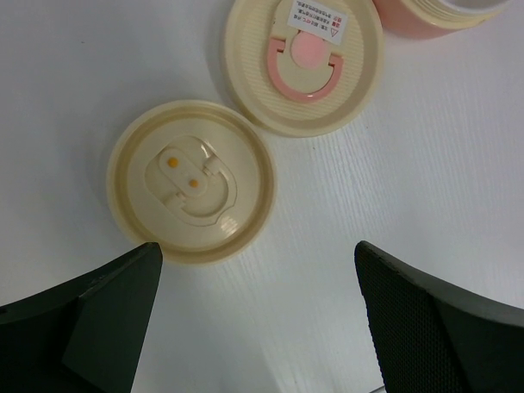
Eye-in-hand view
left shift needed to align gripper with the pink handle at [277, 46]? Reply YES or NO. NO
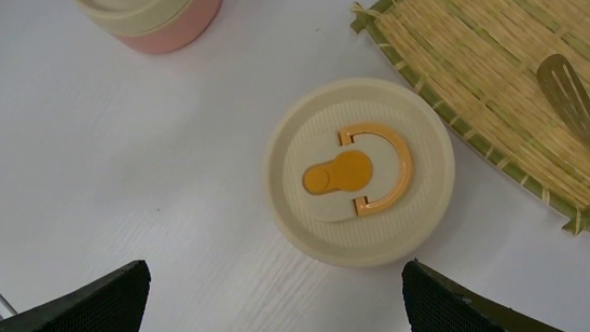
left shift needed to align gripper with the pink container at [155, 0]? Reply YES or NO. YES
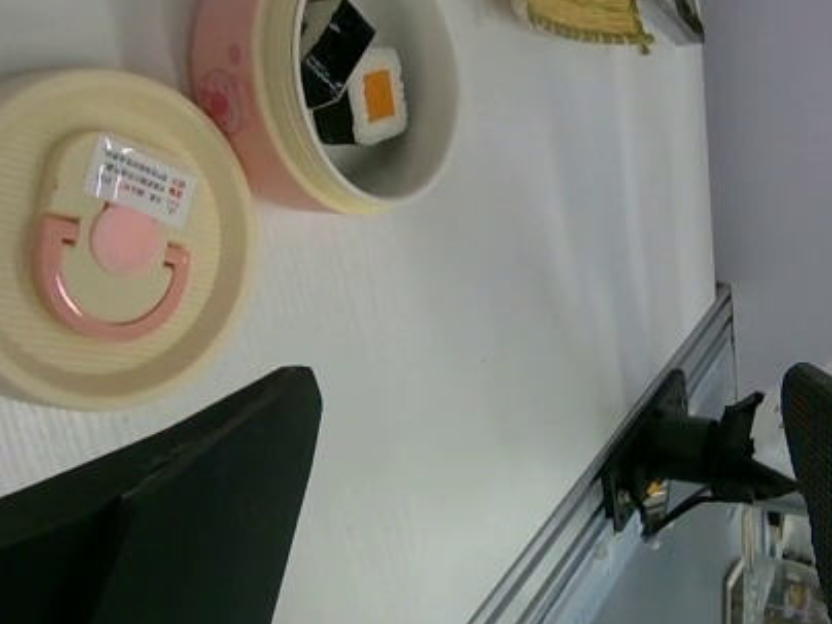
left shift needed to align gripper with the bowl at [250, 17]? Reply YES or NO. YES
